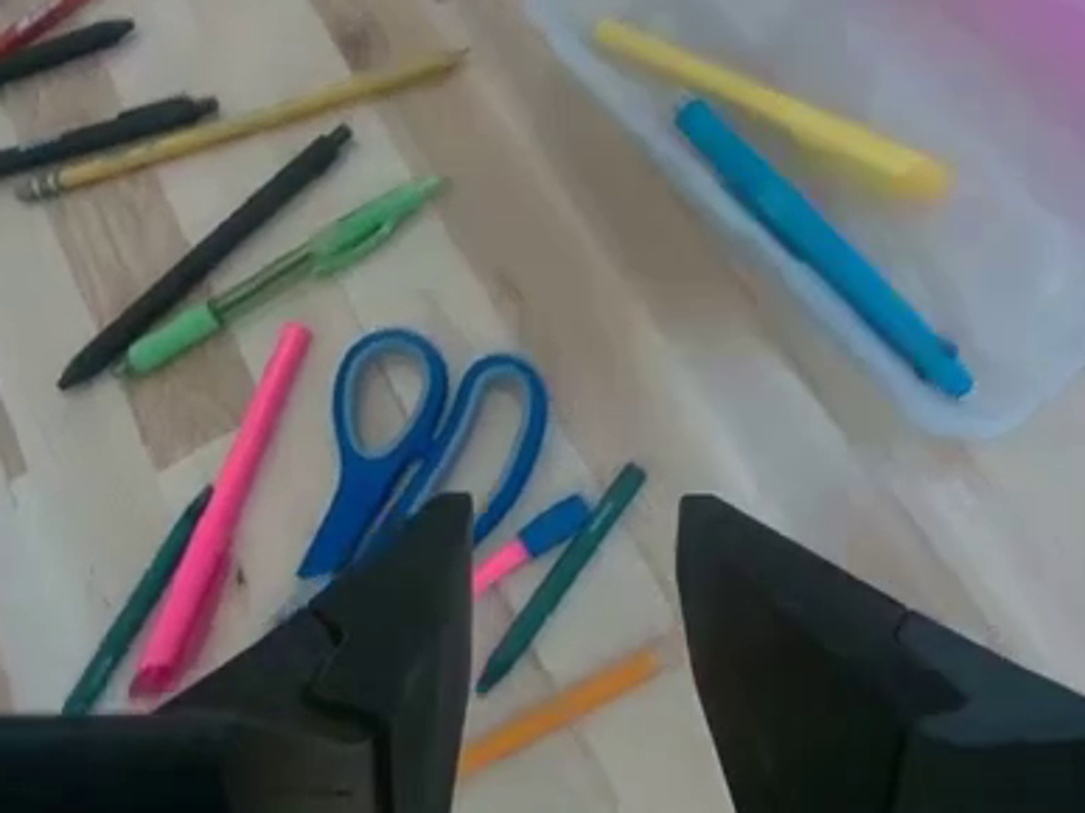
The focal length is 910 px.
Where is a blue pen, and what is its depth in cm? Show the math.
Pixel: (752, 180)
Opposite edges: (682, 109), (966, 392)
Size in pixels = √((966 - 682)² + (392 - 109)²) = 401 px
True size ≈ 13.2 cm
Depth = focal length × true size / size in pixels = 910 × 13.2 / 401 = 30.0 cm
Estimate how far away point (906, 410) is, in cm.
29.1
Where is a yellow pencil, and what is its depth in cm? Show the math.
Pixel: (901, 169)
Opposite edges: (596, 32), (946, 190)
Size in pixels = √((946 - 596)² + (190 - 32)²) = 384 px
True size ≈ 13.7 cm
Depth = focal length × true size / size in pixels = 910 × 13.7 / 384 = 32.5 cm
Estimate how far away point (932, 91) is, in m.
0.32
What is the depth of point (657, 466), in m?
0.30
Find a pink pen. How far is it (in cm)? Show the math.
Pixel: (192, 595)
Opposite edges: (154, 693), (301, 326)
Size in pixels = √((301 - 154)² + (693 - 326)²) = 395 px
True size ≈ 13.2 cm
Depth = focal length × true size / size in pixels = 910 × 13.2 / 395 = 30.4 cm
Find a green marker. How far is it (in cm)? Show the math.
Pixel: (354, 236)
Opposite edges: (126, 371), (447, 181)
Size in pixels = √((447 - 126)² + (371 - 181)²) = 373 px
True size ≈ 13.6 cm
Depth = focal length × true size / size in pixels = 910 × 13.6 / 373 = 33.2 cm
